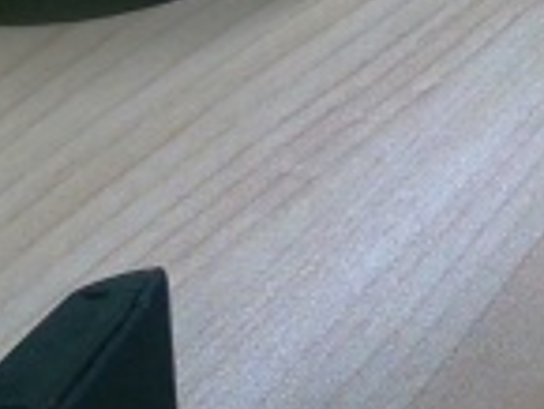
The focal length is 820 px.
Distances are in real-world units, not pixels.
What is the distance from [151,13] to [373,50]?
0.150 ft

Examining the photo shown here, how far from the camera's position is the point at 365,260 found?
130mm

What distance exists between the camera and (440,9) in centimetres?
16.0

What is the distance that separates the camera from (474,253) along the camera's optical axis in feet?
0.420

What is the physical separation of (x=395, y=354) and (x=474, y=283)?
1.7 centimetres

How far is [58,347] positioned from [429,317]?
6.2 cm

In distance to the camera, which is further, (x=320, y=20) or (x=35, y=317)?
(x=320, y=20)

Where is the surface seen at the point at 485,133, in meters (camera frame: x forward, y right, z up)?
(0.141, 0.038, 0.012)

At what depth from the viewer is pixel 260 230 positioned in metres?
0.136

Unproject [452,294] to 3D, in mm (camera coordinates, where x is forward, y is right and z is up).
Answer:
(124, 28, -14)

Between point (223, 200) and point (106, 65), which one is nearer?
point (223, 200)

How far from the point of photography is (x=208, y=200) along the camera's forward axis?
0.464 feet

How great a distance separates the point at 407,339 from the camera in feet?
0.398

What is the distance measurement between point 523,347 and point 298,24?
7.9cm

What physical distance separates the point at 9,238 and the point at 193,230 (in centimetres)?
3.1

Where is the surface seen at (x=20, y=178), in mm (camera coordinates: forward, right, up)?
(150, -44, 4)

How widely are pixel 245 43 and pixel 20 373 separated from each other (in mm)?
100

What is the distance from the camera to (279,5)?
6.55 inches

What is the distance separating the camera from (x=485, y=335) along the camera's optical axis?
0.393 ft

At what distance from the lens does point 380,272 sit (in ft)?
0.422
